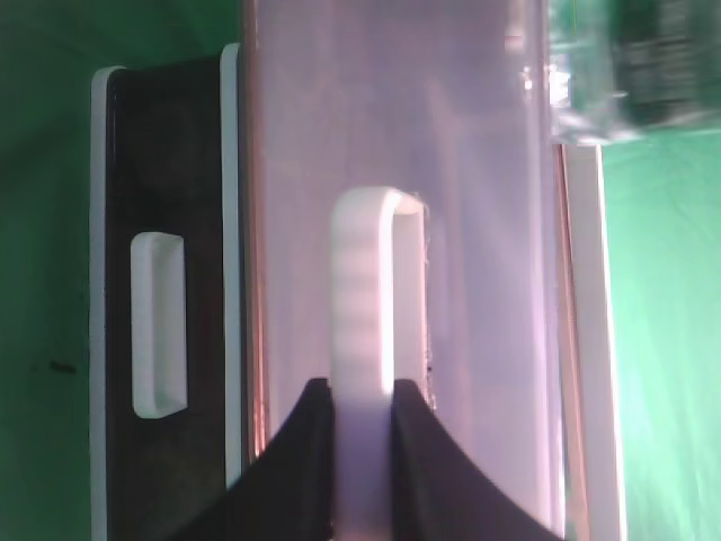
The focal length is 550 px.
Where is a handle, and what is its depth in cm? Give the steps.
Position in the image: (156, 253)
Endpoints: (157, 232), (160, 417)
Size in pixels = √((160 - 157)² + (417 - 232)²) = 185 px
Actual size ≈ 10.1 cm
Depth = focal length · actual size / size in pixels = 550 · 10.1 / 185 = 30.0 cm
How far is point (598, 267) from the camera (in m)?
0.256
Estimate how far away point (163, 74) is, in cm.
33.9
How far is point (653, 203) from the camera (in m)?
0.433
